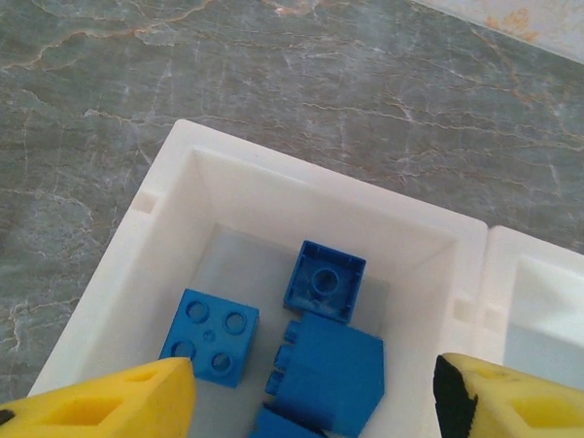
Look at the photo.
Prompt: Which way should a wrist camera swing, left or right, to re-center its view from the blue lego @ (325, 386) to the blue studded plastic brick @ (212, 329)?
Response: left

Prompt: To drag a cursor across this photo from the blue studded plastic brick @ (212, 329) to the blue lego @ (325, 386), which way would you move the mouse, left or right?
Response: right

